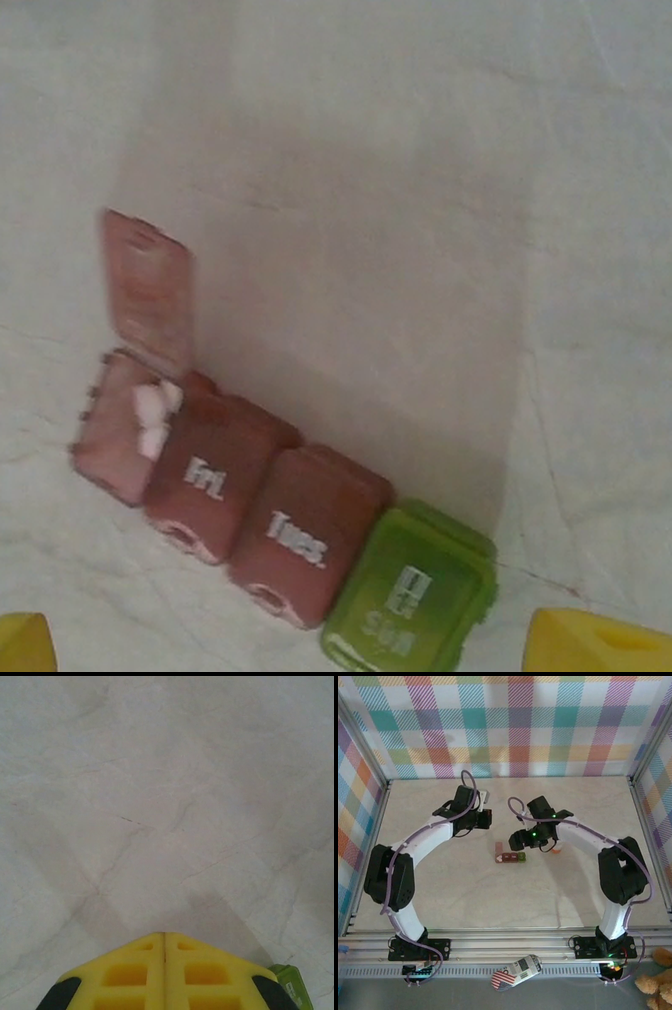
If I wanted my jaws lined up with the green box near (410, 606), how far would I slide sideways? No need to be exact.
That's 28 millimeters to the right.
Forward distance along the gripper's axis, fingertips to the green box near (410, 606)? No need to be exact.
About 44 millimeters, forward only.
